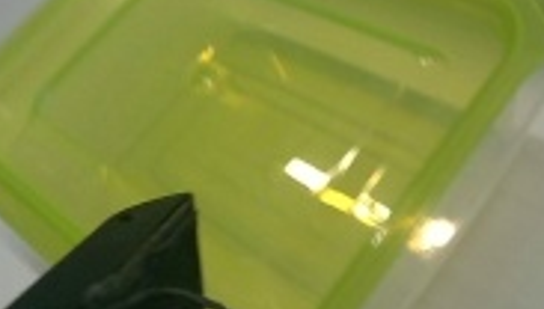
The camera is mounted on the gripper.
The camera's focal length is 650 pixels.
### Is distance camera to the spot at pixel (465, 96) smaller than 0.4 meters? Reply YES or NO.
YES.

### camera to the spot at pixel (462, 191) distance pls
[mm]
About 166 millimeters.

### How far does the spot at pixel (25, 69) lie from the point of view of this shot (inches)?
About 8.9 inches.

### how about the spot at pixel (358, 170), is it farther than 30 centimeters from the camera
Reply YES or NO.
NO.

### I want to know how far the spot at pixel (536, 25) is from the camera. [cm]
About 13.9 centimeters.

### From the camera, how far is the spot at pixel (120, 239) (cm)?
About 8.9 centimeters.

